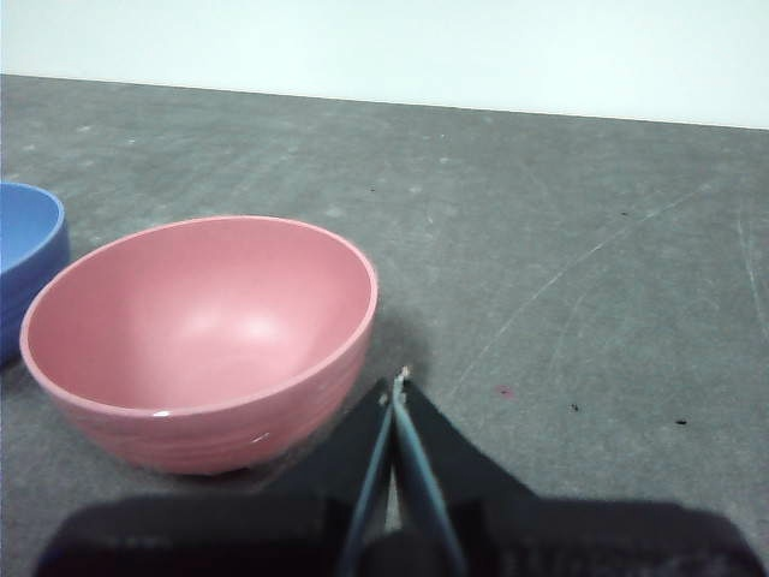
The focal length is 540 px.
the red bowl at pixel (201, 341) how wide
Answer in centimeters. 13.7 centimeters
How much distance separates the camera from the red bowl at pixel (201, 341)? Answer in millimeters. 304 millimeters
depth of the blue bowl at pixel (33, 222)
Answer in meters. 0.339 meters
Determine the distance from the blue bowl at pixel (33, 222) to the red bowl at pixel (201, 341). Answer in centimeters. 14.2 centimeters
